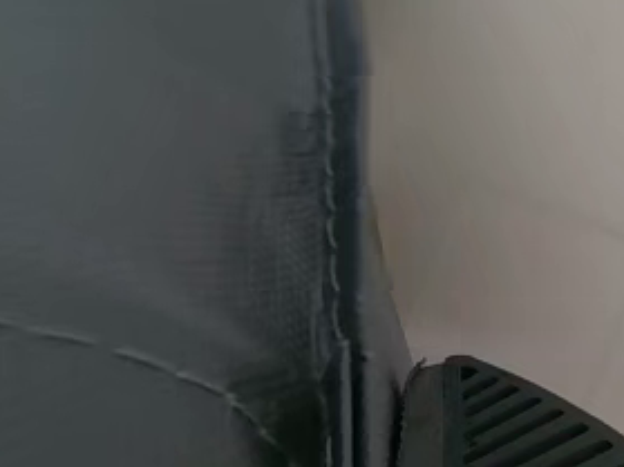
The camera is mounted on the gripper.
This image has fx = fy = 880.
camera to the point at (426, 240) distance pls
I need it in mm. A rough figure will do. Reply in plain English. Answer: 246 millimeters.
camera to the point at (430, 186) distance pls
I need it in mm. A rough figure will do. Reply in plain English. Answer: 250 millimeters.
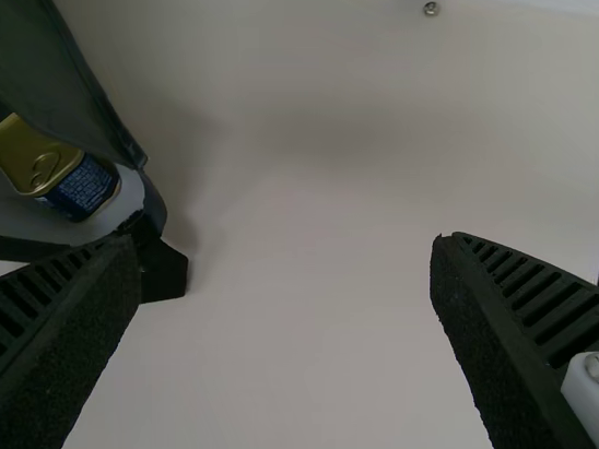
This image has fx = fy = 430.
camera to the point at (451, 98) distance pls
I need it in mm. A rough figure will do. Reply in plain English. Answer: 326 millimeters.
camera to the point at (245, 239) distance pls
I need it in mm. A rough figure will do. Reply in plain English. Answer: 329 millimeters.
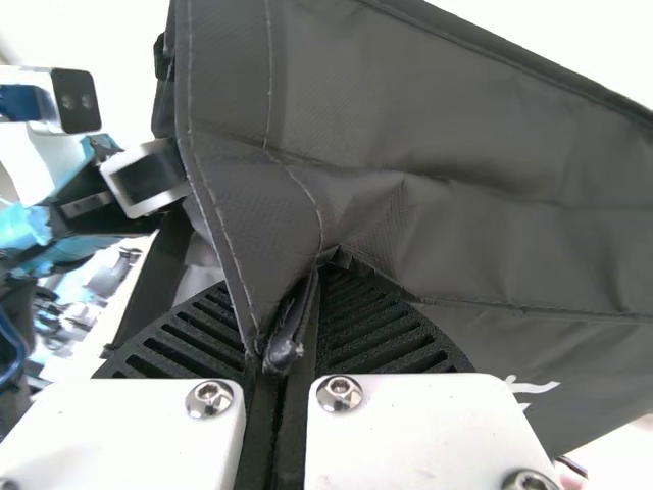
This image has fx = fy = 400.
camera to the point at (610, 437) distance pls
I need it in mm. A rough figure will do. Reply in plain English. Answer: 387 millimeters.
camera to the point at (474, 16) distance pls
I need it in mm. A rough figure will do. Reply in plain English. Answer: 450 millimeters.
